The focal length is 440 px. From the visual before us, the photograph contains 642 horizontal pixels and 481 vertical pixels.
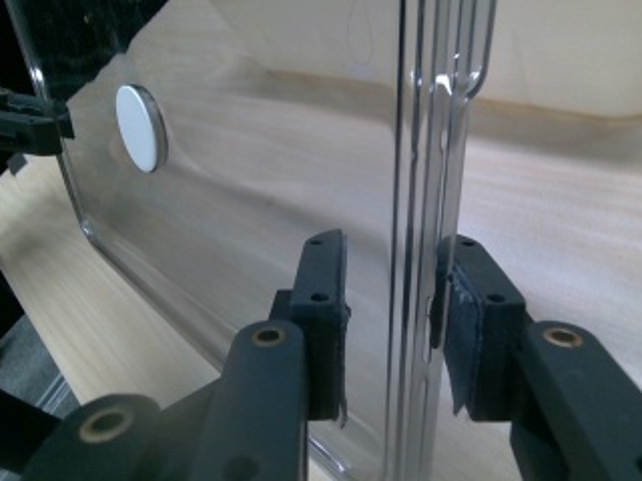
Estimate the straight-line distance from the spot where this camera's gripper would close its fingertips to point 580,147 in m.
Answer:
0.123

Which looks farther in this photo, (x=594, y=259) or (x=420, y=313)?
(x=594, y=259)

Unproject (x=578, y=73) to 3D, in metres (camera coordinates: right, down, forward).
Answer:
(0.100, -0.065, 0.162)

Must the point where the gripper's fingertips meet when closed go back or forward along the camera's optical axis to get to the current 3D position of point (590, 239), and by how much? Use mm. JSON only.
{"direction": "forward", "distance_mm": 44}

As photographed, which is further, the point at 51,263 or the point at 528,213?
the point at 51,263

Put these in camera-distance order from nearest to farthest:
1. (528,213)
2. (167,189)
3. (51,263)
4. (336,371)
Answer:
(336,371) → (528,213) → (167,189) → (51,263)

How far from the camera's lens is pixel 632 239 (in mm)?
148

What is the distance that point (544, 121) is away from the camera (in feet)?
0.631

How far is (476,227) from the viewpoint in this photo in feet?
0.596

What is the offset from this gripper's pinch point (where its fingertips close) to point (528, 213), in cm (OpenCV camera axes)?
(6.9, -1.8, 6.2)

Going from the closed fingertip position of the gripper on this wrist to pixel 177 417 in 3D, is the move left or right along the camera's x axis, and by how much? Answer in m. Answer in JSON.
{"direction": "left", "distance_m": 0.037}

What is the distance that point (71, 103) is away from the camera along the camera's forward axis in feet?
0.884

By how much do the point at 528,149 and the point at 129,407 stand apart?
186mm

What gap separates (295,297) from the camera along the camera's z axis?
0.078 m

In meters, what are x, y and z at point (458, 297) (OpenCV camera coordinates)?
(0.027, 0.011, 0.083)

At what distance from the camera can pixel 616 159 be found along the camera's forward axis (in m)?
0.166

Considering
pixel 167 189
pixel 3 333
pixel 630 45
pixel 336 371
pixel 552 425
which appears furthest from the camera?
pixel 3 333

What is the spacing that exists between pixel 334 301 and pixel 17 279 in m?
0.376

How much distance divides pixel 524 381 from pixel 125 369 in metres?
0.229

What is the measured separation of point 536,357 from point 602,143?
14.9cm

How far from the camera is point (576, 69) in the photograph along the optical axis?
0.530 feet

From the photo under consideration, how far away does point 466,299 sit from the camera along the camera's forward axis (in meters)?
0.079

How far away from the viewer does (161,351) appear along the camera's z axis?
23.8 centimetres

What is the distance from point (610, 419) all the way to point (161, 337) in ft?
0.756

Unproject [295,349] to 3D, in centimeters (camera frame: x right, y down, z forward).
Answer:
(-0.4, 1.7, 6.7)

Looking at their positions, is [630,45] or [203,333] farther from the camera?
[203,333]

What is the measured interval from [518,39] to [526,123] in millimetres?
43
